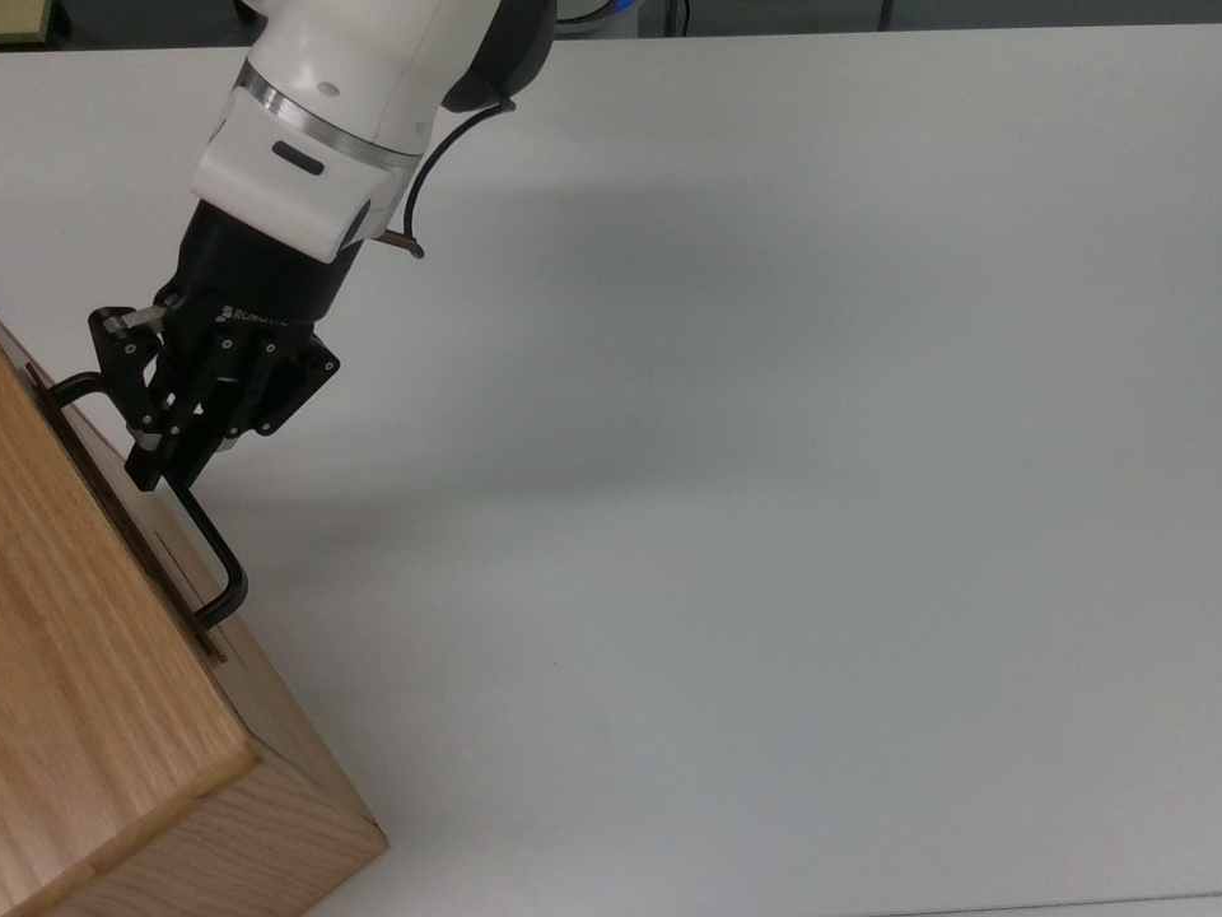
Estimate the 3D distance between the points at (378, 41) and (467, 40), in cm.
4.1
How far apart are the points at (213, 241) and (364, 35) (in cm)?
12.3
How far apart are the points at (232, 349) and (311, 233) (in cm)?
11.7
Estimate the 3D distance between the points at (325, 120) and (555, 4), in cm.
17.5
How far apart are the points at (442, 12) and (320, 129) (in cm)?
7.3
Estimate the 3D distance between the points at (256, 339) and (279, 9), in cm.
16.2
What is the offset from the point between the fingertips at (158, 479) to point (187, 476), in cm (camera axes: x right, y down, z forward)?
1.6, -0.1, -0.1
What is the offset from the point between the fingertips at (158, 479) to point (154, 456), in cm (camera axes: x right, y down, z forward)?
0.8, -1.2, -2.2
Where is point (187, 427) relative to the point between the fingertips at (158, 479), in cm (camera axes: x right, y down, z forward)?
1.6, -2.8, -0.1
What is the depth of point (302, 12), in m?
0.48
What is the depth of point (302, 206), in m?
0.47
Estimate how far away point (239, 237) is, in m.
0.52
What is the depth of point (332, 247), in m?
0.48
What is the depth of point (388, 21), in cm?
47.7
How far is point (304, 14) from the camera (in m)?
0.48
